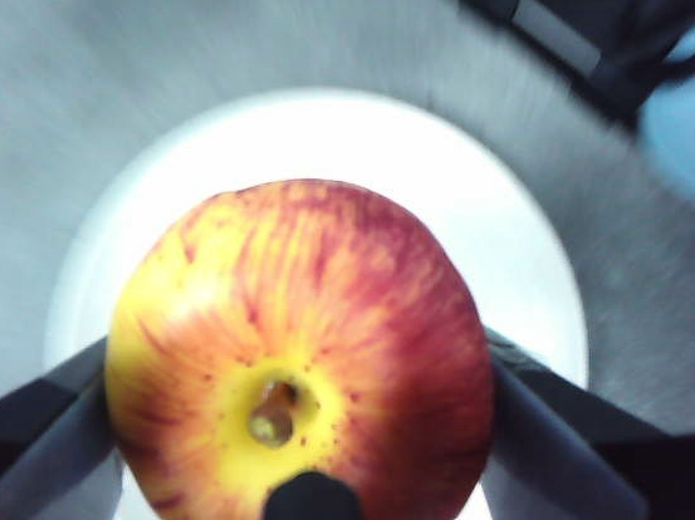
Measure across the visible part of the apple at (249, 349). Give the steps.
Actual size ≈ 6.8 cm
Edge pixels: (107, 349), (487, 349)
Size in the image = 487 - 107 = 380 px
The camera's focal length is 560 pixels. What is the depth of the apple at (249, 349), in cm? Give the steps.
Distance = focal length × actual size / size in the image = 560 × 6.8 / 380 = 10.0 cm
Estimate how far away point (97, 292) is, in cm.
25.5
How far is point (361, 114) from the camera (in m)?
0.245
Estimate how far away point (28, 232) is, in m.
0.278
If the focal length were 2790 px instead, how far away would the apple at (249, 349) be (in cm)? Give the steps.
Distance = focal length × actual size / size in the image = 2790 × 6.8 / 380 = 49.9 cm
